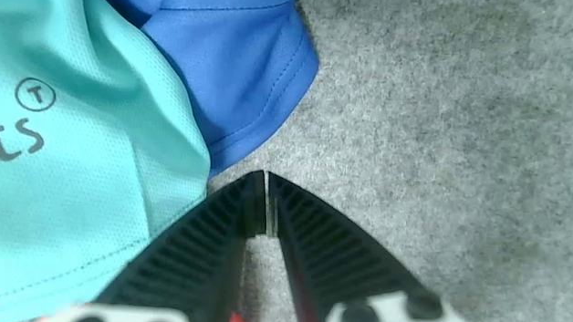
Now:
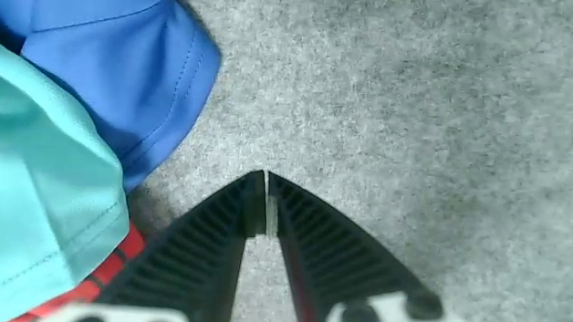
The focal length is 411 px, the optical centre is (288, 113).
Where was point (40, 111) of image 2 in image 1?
[145, 90]
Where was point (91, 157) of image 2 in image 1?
[186, 145]
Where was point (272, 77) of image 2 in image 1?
[364, 93]
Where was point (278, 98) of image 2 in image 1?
[365, 114]
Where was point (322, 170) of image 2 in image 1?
[392, 194]
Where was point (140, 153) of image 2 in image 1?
[218, 149]
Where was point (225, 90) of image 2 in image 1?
[315, 99]
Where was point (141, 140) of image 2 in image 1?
[225, 135]
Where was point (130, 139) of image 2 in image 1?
[216, 132]
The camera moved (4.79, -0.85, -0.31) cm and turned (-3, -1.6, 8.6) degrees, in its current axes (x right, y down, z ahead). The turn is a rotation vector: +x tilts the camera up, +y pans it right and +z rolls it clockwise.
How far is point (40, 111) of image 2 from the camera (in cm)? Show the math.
In image 1: (145, 90)
Lens distortion: small
Without the rotation = (145, 90) rotated by (3, 1.6, -8.6) degrees = (154, 89)
Shift in x = 154 - 40 = 114 px
Pixels from centre = 154 - 288 = -134 px
Depth = (focal length · move right - pixels from centre · move ahead) / shift = (411 · 4.79 - (-134) · (-0.31)) / 114 = (1968.69 - 41.54) / 114 = 1927.15 / 114 = 16.9 cm
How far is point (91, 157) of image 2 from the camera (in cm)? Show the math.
In image 1: (186, 145)
Lens distortion: small
Without the rotation = (186, 145) rotated by (3, 1.6, -8.6) degrees = (203, 137)
Shift in x = 203 - 91 = 112 px
Pixels from centre = 203 - 288 = -85 px
Depth = (focal length · move right - pixels from centre · move ahead) / shift = (411 · 4.79 - (-85) · (-0.31)) / 112 = (1968.69 - 26.35) / 112 = 1942.34 / 112 = 17.3 cm
